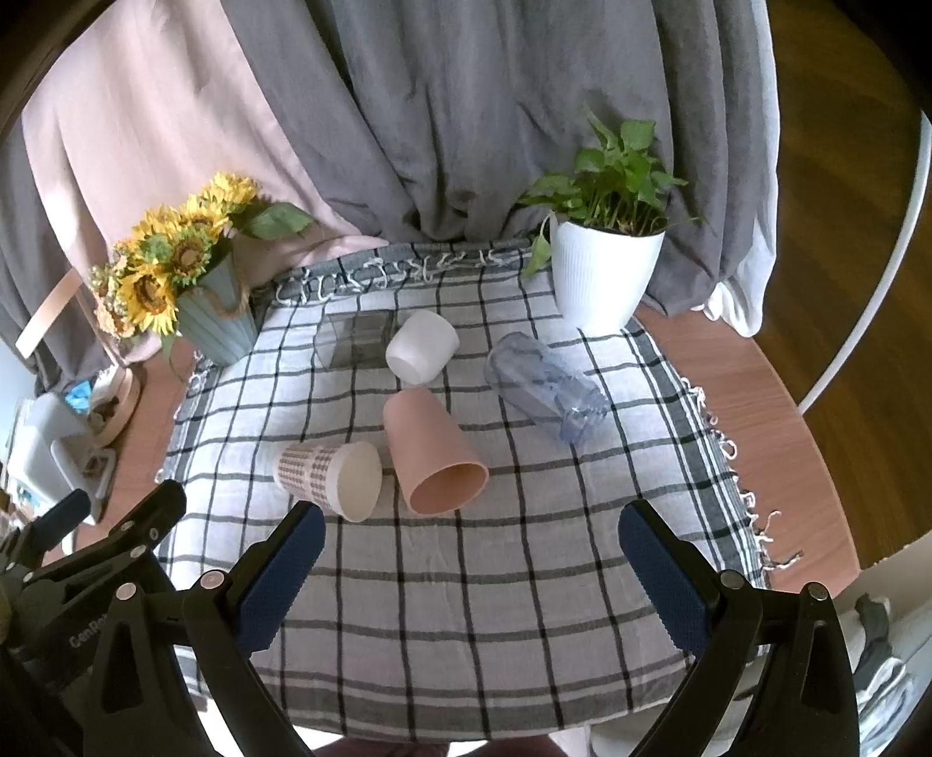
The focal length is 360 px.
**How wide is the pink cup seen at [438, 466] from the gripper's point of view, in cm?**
7 centimetres

